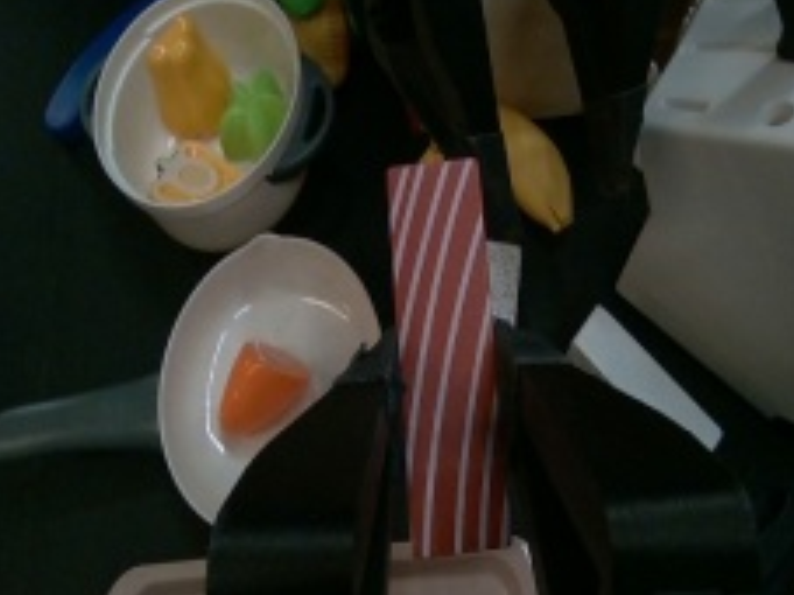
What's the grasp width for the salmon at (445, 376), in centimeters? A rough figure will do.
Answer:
2 centimeters wide.
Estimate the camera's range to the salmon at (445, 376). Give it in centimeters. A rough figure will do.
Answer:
About 13 centimeters.
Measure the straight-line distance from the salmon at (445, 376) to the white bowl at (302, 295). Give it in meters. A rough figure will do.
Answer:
It comes to 0.19 meters.
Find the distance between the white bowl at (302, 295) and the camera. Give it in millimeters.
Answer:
Looks like 299 millimeters.
